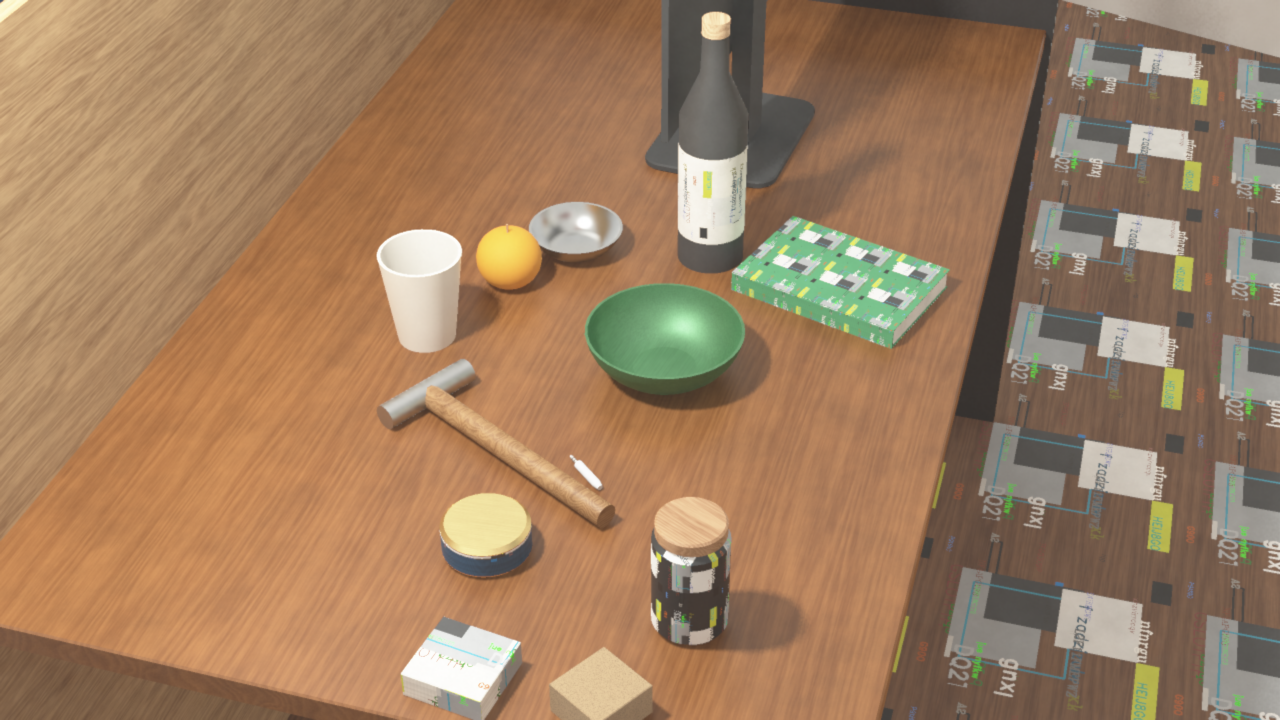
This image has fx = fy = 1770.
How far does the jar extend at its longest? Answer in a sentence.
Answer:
That's around 0.4 feet.
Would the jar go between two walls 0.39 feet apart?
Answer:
Yes.
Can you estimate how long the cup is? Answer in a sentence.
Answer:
It's 0.4 feet long.
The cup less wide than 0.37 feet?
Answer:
Yes.
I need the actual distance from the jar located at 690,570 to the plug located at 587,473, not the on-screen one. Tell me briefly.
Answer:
0.9 feet
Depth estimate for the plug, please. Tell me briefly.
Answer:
Estimated at 5.7 feet.
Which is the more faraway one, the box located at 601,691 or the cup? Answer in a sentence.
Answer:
The cup sits farther back.
